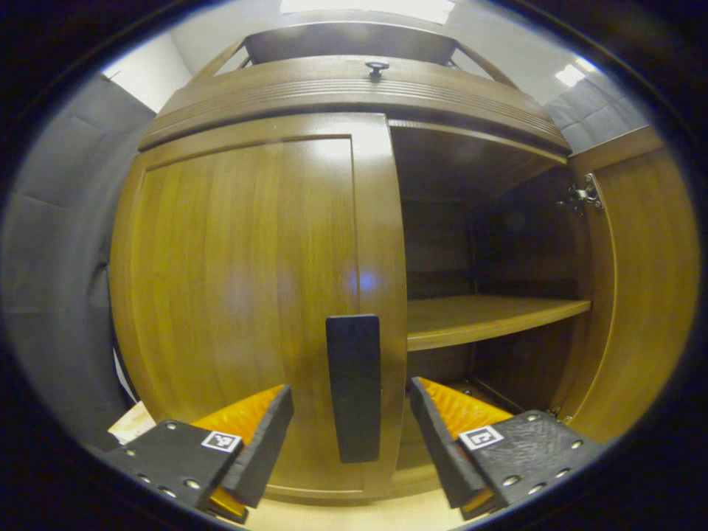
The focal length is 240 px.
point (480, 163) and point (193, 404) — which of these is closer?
point (193, 404)

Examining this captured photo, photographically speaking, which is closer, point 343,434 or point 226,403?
point 343,434

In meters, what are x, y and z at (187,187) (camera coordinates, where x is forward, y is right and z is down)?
(0.158, -0.143, -0.077)

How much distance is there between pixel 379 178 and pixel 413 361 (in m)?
0.513

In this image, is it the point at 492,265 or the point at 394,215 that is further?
the point at 492,265

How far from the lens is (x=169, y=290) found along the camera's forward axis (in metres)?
0.152

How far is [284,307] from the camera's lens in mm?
163

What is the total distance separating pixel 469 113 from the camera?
0.184 m

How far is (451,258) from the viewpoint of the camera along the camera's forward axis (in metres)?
0.536

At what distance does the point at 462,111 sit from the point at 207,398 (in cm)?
41.3

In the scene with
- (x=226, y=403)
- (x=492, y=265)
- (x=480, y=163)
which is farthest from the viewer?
(x=492, y=265)

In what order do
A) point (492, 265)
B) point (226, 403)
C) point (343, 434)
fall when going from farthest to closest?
point (492, 265) → point (226, 403) → point (343, 434)

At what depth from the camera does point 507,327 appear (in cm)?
19.2

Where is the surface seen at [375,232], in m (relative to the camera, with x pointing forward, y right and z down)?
(0.171, 0.016, -0.027)

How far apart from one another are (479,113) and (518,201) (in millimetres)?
236

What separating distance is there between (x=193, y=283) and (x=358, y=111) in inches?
8.94

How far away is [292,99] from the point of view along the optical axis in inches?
6.71

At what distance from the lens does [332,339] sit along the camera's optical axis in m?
0.128

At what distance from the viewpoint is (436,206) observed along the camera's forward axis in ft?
1.749

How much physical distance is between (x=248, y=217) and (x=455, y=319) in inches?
9.40

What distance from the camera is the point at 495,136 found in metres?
0.201

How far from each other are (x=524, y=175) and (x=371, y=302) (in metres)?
0.352

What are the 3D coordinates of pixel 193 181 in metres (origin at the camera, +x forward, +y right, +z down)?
(0.159, -0.138, -0.083)
